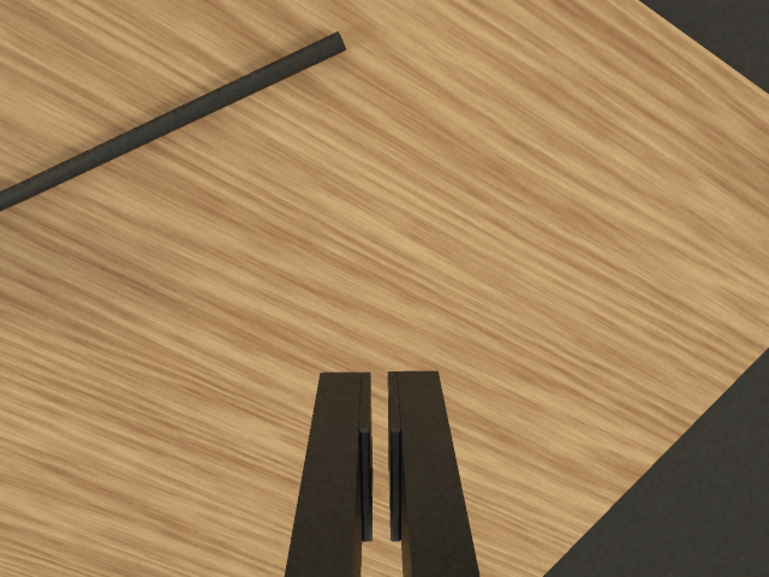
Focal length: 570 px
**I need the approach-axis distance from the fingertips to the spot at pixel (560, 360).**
Approx. 1.8 inches

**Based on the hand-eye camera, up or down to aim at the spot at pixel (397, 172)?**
Up

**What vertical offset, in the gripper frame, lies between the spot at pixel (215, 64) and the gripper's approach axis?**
Up by 2.5 inches

